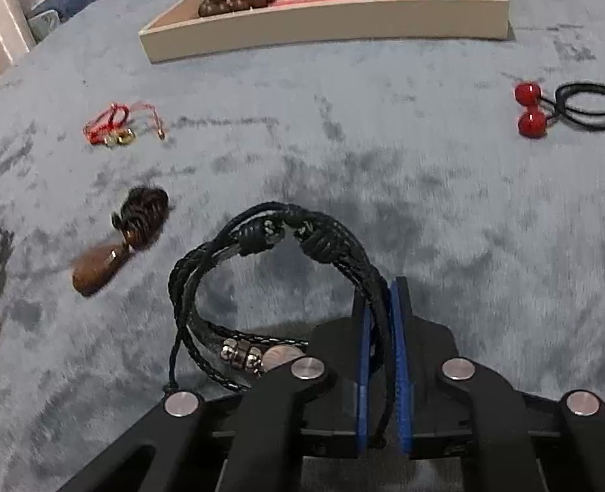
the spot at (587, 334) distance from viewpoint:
5 inches
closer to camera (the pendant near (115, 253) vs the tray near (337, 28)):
the pendant
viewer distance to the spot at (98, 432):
5 inches
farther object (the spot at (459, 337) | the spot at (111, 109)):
the spot at (111, 109)
